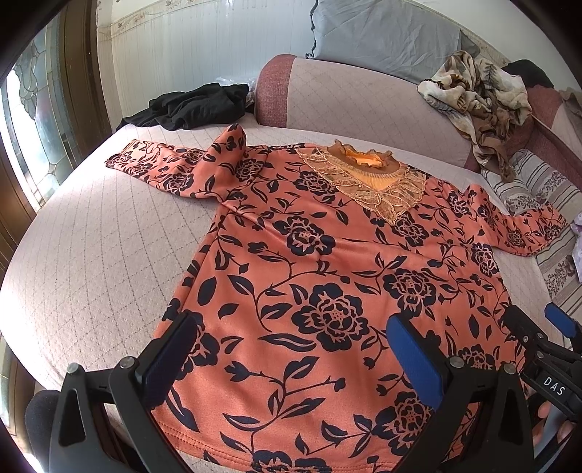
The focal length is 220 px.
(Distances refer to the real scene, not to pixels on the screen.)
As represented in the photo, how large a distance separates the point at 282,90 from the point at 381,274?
564 mm

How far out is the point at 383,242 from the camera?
290 millimetres

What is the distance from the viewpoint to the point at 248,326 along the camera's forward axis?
0.198 m

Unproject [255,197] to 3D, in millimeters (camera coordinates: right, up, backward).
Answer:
(-49, 76, -316)

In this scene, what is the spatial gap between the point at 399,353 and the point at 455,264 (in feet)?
0.899

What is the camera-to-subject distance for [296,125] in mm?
575

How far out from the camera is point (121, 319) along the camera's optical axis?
7.27 inches

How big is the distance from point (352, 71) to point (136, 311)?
758 millimetres

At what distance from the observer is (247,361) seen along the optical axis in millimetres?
176

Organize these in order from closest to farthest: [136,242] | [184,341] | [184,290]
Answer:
[184,341]
[184,290]
[136,242]

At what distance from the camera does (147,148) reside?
43.0 centimetres

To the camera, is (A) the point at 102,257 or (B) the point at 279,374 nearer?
(B) the point at 279,374

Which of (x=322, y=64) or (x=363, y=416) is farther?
(x=322, y=64)

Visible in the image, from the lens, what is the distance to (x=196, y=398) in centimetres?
14.9

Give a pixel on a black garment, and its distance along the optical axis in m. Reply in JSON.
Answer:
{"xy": [193, 106], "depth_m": 0.463}

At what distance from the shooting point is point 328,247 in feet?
0.893

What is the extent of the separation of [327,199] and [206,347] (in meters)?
0.263

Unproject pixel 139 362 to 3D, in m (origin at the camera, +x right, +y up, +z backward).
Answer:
(-0.057, -0.043, -0.063)
